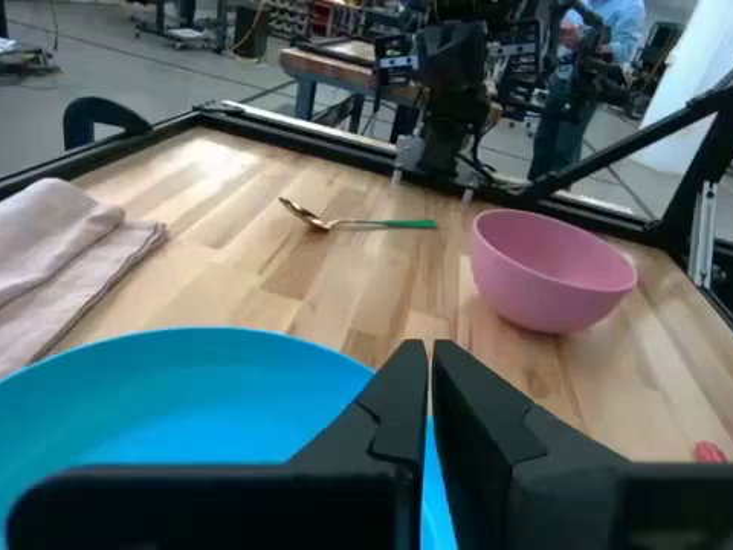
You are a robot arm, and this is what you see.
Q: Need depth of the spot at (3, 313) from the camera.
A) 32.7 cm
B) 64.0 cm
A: A)
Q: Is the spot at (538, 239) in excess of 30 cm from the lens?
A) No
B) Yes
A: B)
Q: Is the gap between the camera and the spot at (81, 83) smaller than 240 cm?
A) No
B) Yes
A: A)
